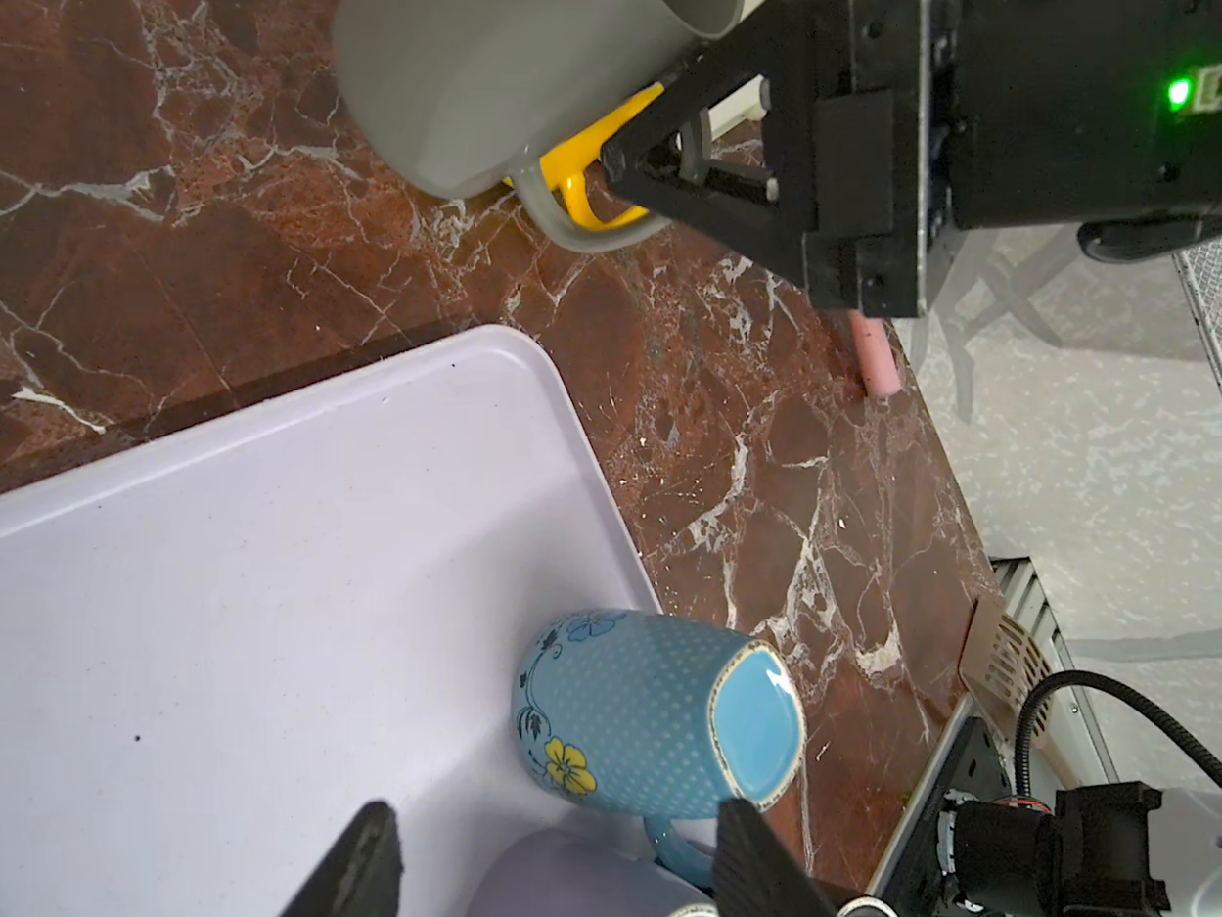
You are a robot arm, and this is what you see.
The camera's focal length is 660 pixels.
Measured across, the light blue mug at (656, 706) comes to 11 cm.
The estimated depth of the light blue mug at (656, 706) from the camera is 24 cm.
